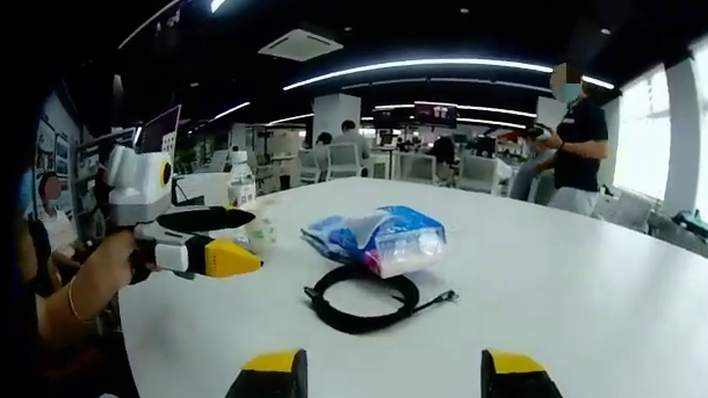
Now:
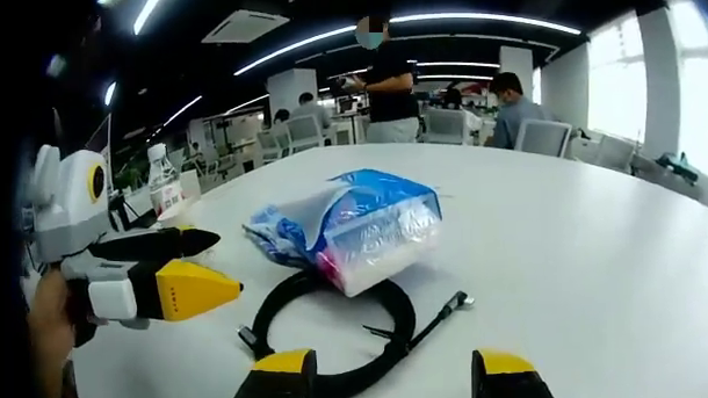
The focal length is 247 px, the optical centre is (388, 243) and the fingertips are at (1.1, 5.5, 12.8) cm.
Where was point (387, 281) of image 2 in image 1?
[402, 276]
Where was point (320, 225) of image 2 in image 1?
[371, 235]
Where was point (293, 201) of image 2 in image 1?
[351, 218]
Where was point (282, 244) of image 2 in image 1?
[333, 247]
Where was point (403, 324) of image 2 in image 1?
[410, 298]
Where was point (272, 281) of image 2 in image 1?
[324, 269]
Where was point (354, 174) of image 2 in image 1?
[394, 208]
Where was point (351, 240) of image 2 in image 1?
[388, 245]
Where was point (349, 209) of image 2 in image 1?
[390, 228]
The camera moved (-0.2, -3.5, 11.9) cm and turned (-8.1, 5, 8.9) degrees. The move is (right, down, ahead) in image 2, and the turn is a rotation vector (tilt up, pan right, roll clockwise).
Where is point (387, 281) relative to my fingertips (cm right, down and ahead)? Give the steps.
In image 1: (402, 276)
Lens distortion: small
With the camera's turn undone = (402, 276) rotated by (8.1, -5, -8.9) degrees = (383, 240)
Parallax in y = 240 - 281 = -41 px
Pixels from centre = 240 - 243 = -3 px
Depth = (focal length * move down - pixels from centre * move ahead) / parallax = (247 * (-3.5) - (-3) * 11.9) / (-41) = (-864.5 - (-35.7)) / (-41) = -828.8 / (-41) = 20.2 cm
Right of the camera = (x - centre x) * depth / focal length = (387 - 388) * 20.2 / 247 = -0.1 cm
Down from the camera = (y - centre y) * depth / focal length = (281 - 243) * 20.2 / 247 = 3.1 cm
From the fingertips = (right, down, depth) - fingertips = (-0.1, 3.1, 20.2) - (1.1, 5.5, 12.8) = (-1.2, -2.4, 7.4) cm
Would the fingertips close on that exact spot? no
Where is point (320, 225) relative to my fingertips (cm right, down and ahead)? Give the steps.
In image 1: (371, 235)
Lens distortion: small
With the camera's turn undone = (371, 235) rotated by (8.1, -5, -8.9) degrees = (345, 204)
Parallax in x = 345 - 320 = 25 px
Pixels from centre = 345 - 388 = -43 px
Depth = (focal length * move right - pixels from centre * move ahead) / parallax = (247 * (-0.2) - (-43) * 11.9) / 25 = (-49.4 - (-511.7)) / 25 = 462.3 / 25 = 18.5 cm
Right of the camera = (x - centre x) * depth / focal length = (320 - 388) * 18.5 / 247 = -5.1 cm
Down from the camera = (y - centre y) * depth / focal length = (225 - 243) * 18.5 / 247 = -1.3 cm
From the fingertips = (right, down, depth) - fingertips = (-5.1, -1.3, 18.5) - (1.1, 5.5, 12.8) = (-6.2, -6.8, 5.7) cm
Would the fingertips close on that exact spot? no
